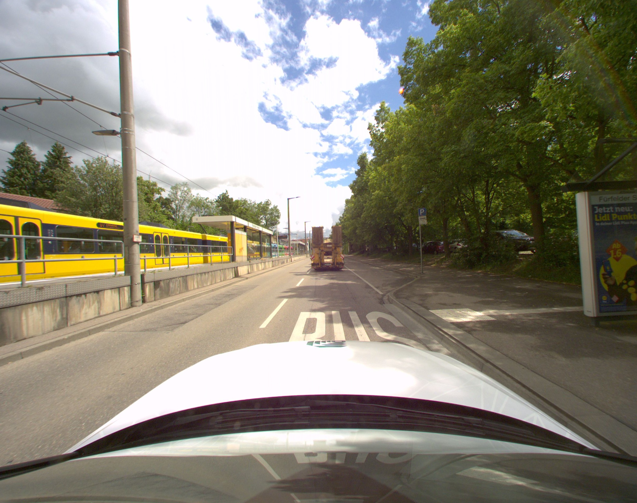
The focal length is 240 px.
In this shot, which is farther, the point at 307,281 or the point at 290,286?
the point at 307,281

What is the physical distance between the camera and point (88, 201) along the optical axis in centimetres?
1929

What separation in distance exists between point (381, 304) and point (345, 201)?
34.9 m

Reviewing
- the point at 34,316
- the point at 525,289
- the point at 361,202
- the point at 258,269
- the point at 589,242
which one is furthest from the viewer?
the point at 361,202

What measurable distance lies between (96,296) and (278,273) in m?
11.8

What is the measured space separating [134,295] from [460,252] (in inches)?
623

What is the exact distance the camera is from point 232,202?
45038mm

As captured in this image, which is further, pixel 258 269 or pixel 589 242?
pixel 258 269

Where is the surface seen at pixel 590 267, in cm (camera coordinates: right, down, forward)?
(431, 27, 384)

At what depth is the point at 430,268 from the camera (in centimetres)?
1580

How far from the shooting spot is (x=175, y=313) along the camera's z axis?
6316 mm

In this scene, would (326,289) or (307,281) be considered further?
(307,281)

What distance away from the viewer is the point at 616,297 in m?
3.86

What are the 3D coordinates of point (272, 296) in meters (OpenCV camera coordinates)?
(-1.81, 1.63, 8.53)

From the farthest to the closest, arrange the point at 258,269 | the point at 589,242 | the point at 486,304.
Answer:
the point at 258,269
the point at 486,304
the point at 589,242

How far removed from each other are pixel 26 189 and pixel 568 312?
51115 mm

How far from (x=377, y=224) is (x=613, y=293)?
2132 cm

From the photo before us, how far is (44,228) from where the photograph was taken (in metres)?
9.18

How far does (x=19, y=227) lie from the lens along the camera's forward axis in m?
8.44

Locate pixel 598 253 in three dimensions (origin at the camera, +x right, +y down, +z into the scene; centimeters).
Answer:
(449, 6, 388)

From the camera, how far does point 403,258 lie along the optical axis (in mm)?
26827

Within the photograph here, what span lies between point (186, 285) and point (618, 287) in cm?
1113

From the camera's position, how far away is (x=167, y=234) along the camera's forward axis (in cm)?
1625
